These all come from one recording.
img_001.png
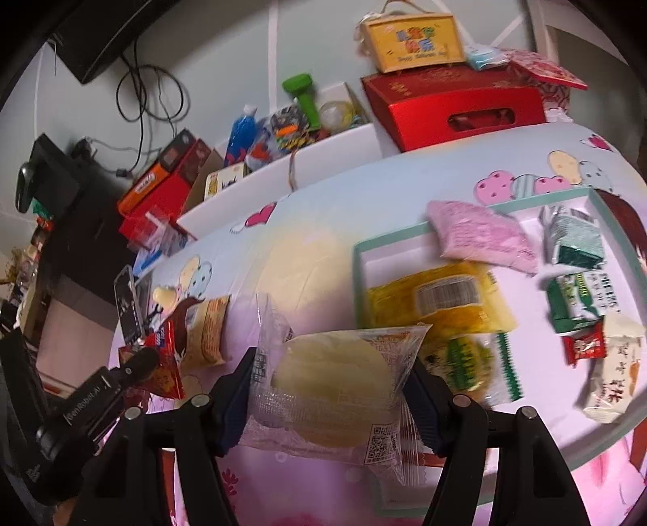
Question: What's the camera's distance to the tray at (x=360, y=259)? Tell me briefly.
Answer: About 235 millimetres from the camera.

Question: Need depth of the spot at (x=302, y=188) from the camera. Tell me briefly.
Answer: Roughly 355 millimetres.

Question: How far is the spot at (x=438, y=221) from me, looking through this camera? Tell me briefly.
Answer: Roughly 178 millimetres from the viewpoint.

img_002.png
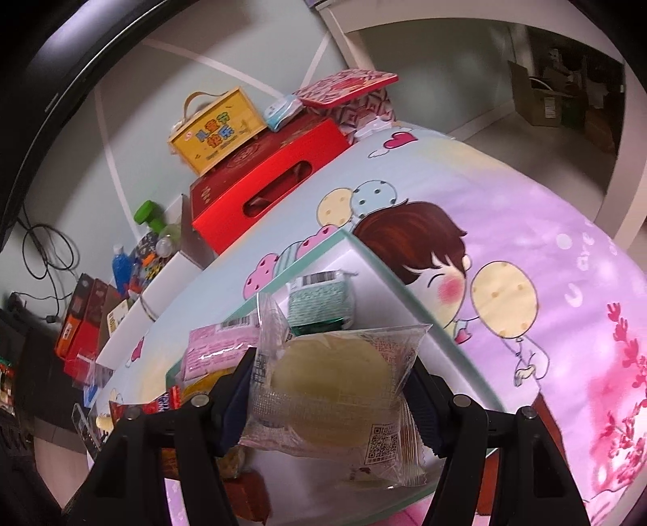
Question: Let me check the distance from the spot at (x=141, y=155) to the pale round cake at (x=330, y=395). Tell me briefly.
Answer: About 711 millimetres apart.

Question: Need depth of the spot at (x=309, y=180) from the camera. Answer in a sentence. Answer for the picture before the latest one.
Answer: The camera is 379 millimetres from the spot at (x=309, y=180).

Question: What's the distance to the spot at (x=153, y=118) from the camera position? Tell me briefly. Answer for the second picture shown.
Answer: Close to 399 millimetres.

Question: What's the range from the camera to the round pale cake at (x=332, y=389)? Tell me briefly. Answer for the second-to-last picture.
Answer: Looks like 88 millimetres.

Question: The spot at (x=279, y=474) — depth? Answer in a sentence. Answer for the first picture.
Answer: Its depth is about 178 millimetres.

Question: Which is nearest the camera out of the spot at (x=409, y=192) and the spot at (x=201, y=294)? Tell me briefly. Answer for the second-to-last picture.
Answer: Going with the spot at (x=409, y=192).

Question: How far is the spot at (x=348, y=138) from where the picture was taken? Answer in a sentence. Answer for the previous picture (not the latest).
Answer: The camera is 324 millimetres from the spot at (x=348, y=138).

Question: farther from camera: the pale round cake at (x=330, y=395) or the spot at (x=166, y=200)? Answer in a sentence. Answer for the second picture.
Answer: The farther one is the spot at (x=166, y=200).

